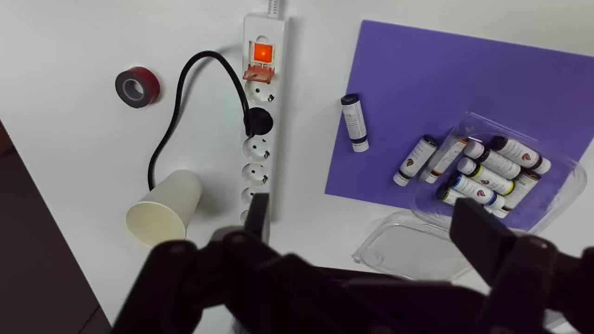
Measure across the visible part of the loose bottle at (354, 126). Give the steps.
Real size ≈ 8.3 cm
Endpoints: (348, 94), (360, 152)
Apparent size = √((360 − 348)² + (152 − 94)²) = 59 px
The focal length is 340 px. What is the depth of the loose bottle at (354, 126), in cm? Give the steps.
Distance = focal length × real size / apparent size = 340 × 8.3 / 59 = 47.8 cm
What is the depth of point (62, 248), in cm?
119.6
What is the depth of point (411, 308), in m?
0.087
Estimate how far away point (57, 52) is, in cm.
47.3
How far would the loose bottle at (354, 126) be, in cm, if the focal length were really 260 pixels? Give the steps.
Distance = focal length × real size / apparent size = 260 × 8.3 / 59 = 36.6 cm
